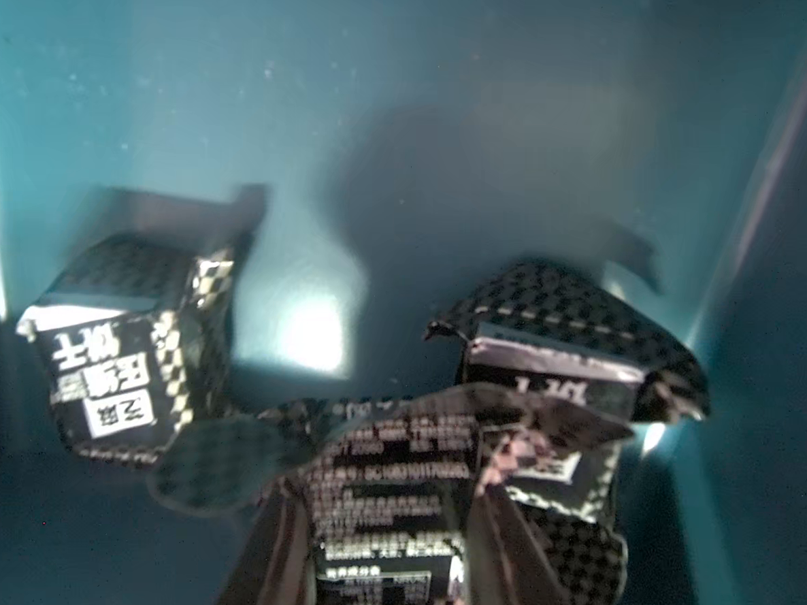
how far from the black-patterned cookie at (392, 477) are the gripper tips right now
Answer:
0.020 metres, roughly.
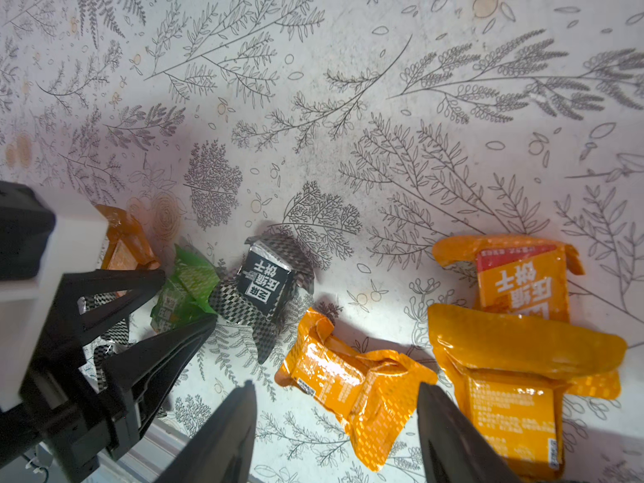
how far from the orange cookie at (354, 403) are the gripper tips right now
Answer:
0.076 metres, roughly.
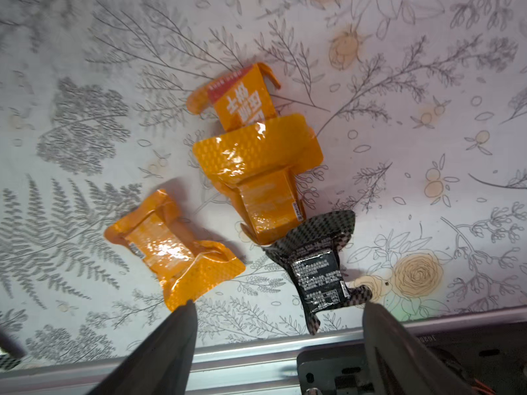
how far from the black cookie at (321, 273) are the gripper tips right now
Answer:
0.075 metres, roughly.
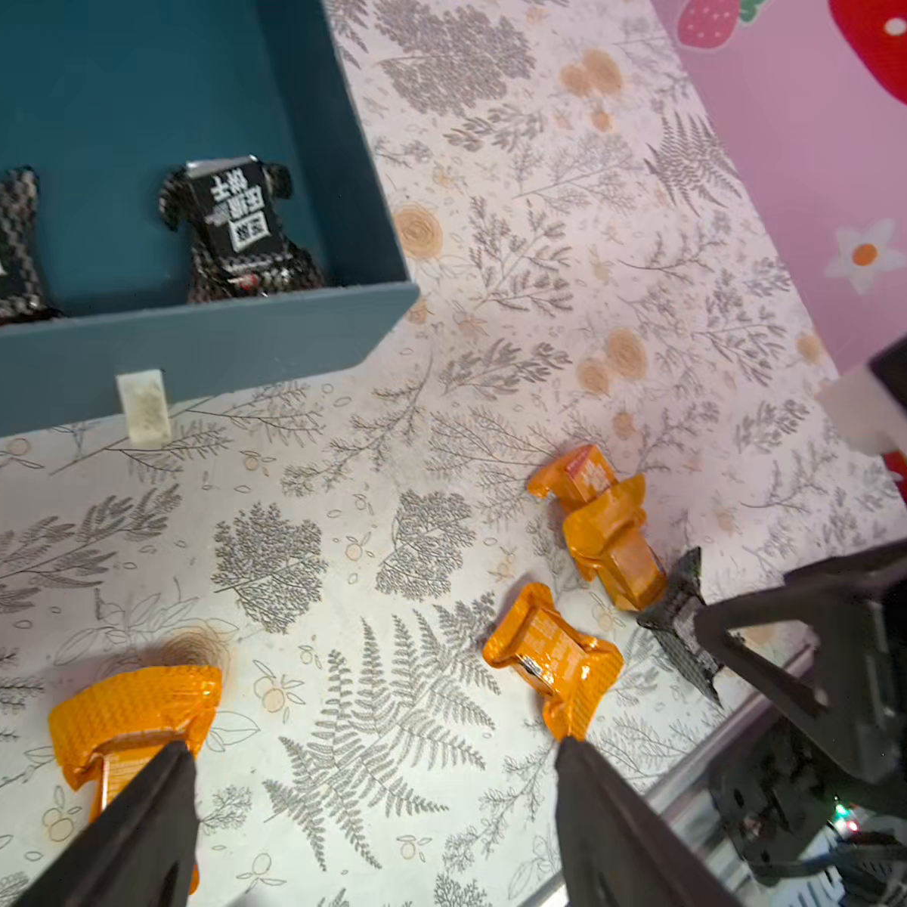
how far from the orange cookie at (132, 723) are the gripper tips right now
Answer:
0.163 metres, roughly.
